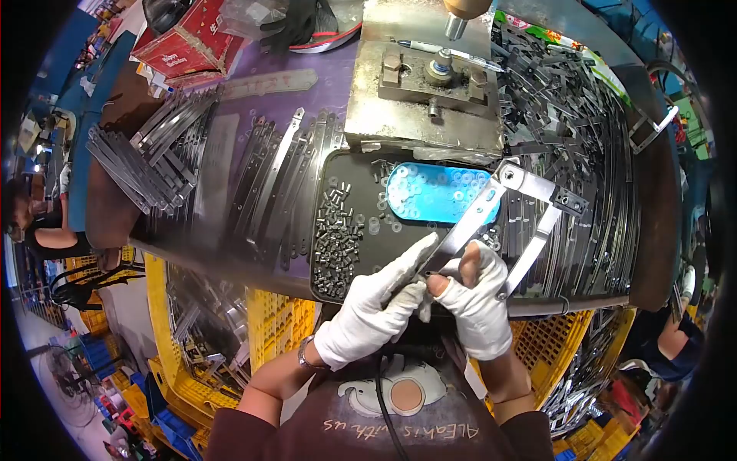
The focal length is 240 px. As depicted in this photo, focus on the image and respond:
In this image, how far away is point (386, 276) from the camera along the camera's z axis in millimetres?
196

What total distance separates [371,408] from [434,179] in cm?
28.2

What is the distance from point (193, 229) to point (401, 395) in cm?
46.2

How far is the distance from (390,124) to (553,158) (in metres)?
0.363

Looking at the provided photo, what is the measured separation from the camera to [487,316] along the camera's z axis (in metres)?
0.178

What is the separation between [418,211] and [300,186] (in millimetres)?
189

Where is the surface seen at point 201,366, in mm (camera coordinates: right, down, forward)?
(-609, 525, 602)

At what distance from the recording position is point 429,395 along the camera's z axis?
0.704 feet

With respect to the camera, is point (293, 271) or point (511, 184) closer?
point (511, 184)

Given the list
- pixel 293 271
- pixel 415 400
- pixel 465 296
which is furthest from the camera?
pixel 293 271

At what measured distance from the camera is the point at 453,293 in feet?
0.594

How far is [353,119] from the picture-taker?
9.20 inches

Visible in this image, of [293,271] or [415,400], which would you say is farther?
[293,271]

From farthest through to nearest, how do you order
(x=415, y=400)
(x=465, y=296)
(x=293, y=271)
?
(x=293, y=271) → (x=415, y=400) → (x=465, y=296)

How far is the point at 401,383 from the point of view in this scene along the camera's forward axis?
238 millimetres

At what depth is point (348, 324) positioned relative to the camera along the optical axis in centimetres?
20.5

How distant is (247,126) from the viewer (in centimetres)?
37.2

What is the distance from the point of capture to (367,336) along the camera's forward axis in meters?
0.197

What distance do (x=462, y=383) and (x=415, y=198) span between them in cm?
27.4

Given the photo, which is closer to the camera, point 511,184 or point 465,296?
point 511,184

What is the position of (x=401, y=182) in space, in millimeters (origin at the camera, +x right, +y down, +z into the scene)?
(45, -53, 288)

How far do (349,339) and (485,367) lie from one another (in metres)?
0.204

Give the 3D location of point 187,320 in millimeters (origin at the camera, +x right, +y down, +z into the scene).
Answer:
(-544, 291, 528)
